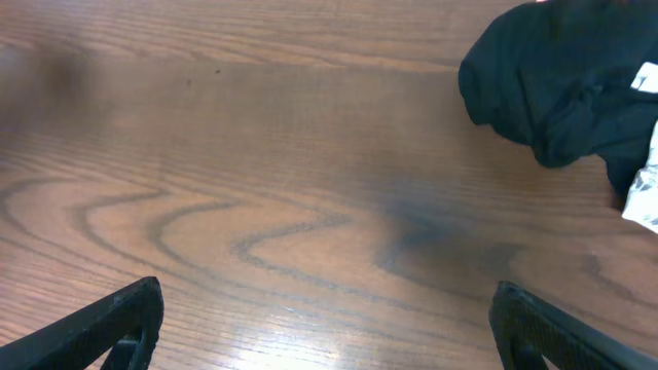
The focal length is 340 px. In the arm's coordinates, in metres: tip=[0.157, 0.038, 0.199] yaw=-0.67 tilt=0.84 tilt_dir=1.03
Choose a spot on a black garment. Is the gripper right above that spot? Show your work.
Black garment: pixel (551, 65)
Where the gripper would land: (361, 319)
Gap right in the image: about 0.176 m
Gap up in the image: about 0.206 m
Image right, in the arm's axes = (cos(yaw), sin(yaw)) = (cos(-0.67), sin(-0.67)) = (0.784, -0.621)
Image up, in the arm's axes = (-sin(yaw), cos(yaw)) = (0.621, 0.784)
Move = gap right * image right + gap up * image up = 0.176 * (0.784, -0.621) + 0.206 * (0.621, 0.784) = (0.266, 0.052) m
New position = tip + move = (0.157, 0.038) + (0.266, 0.052) = (0.423, 0.090) m
Distance to move = sqrt(0.266^2 + 0.052^2) = 0.271 m
Lined up (within 0.02 m)? 0.271 >= 0.02, so no
